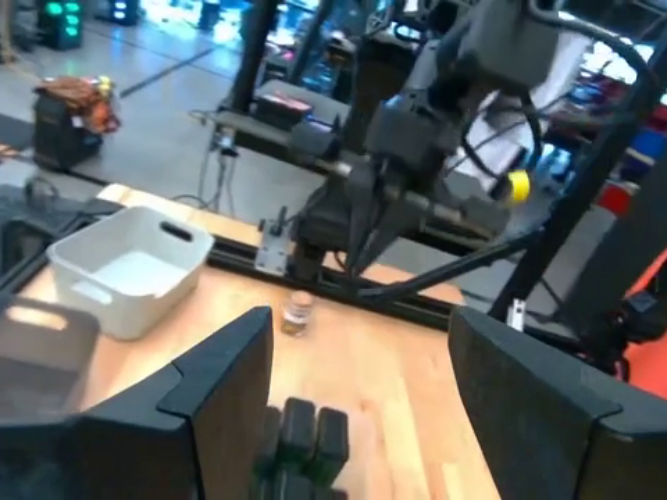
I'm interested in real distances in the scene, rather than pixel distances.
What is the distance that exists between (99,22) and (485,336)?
5.92 meters

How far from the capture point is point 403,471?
0.53m

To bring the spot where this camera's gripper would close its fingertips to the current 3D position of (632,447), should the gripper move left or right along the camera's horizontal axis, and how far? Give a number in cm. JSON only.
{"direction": "right", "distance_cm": 2.9}

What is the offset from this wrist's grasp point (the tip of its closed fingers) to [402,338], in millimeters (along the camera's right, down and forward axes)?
(108, 128, 651)

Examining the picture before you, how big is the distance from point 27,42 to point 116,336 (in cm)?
450.6

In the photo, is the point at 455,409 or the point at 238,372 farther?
the point at 455,409

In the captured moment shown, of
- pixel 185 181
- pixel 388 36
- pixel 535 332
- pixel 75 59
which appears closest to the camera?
pixel 388 36

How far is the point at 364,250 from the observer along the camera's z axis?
1.188 ft

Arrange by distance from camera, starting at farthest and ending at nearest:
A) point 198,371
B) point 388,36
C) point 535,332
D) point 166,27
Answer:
point 166,27
point 535,332
point 388,36
point 198,371

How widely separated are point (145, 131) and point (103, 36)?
223.2cm

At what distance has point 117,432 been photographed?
0.04 metres

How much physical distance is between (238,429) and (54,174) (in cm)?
276.2

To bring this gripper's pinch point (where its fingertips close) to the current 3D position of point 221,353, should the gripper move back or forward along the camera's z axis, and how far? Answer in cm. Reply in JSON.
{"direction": "back", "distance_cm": 3.3}

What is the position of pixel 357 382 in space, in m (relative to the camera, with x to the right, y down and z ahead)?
(0.033, 0.186, 0.630)

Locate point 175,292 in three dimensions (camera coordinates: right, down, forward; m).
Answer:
(-0.214, 0.057, 0.600)

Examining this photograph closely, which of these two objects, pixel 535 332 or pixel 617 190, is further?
pixel 617 190

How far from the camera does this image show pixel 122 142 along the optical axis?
2.92 m

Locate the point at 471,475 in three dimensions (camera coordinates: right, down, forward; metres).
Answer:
(0.172, 0.282, 0.561)

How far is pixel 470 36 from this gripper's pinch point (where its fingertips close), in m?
0.25

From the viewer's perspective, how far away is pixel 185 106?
3720 mm

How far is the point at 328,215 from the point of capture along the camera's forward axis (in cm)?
70.2

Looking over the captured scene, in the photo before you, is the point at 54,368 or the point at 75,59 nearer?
the point at 54,368

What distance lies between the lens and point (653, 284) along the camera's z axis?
0.77 metres

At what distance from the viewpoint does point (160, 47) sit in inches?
178.66

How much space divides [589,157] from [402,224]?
47.0 cm

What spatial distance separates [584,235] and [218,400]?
419.0 cm

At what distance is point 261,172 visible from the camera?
126.61 inches
